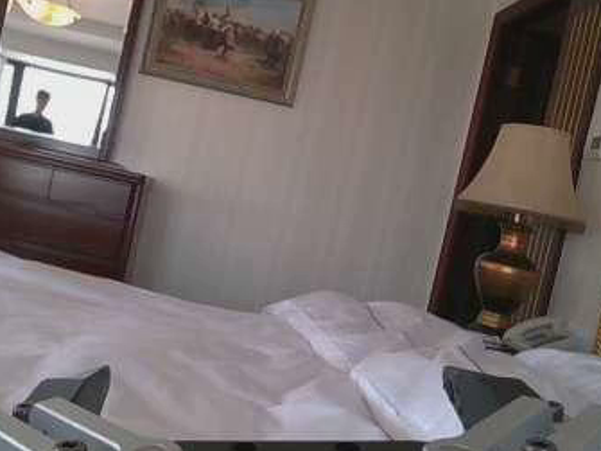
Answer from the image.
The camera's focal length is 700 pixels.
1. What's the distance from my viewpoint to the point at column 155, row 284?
approx. 11.6 ft
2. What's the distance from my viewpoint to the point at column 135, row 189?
approx. 10.0 ft
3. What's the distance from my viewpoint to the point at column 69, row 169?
approx. 9.8 ft
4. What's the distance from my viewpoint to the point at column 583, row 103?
approx. 8.5 ft
